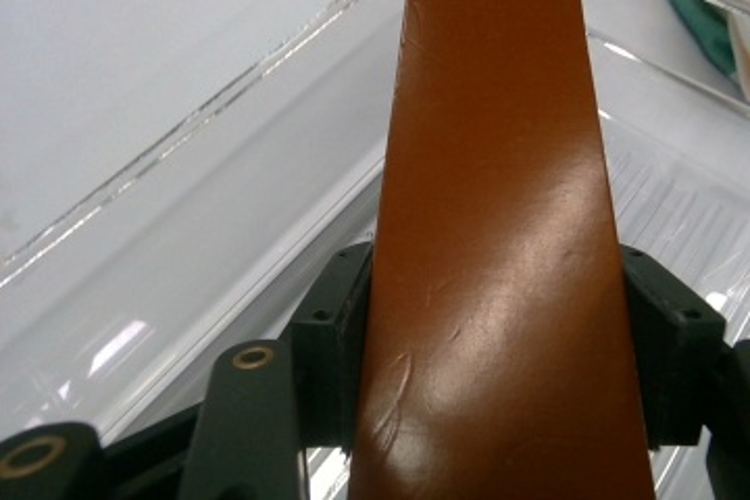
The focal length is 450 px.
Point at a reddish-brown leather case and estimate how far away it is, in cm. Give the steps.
Position in the image: (498, 259)
Endpoints: (376, 250), (617, 250)
Span in the image = 617 - 376 = 241 px
Real span ≈ 4.5 cm
Depth = focal length × real span / span in the image = 450 × 4.5 / 241 = 8.4 cm
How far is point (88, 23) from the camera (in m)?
0.236
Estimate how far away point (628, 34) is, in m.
0.225
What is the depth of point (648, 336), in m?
0.075
